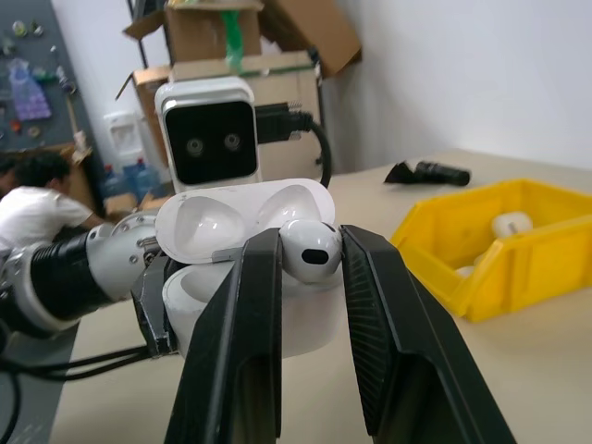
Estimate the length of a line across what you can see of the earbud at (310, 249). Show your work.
Physical span ≈ 1.7 cm
Edge pixels: (310, 220), (310, 283)
Span in pixels = 283 - 220 = 63 px
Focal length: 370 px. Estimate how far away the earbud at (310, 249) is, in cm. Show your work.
Distance = focal length × physical span / span in pixels = 370 × 1.7 / 63 = 10.0 cm
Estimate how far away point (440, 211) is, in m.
0.398
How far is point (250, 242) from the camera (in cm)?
8.6
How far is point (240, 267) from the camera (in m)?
0.073
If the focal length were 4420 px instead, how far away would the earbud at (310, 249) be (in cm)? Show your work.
Distance = focal length × physical span / span in pixels = 4420 × 1.7 / 63 = 119.3 cm
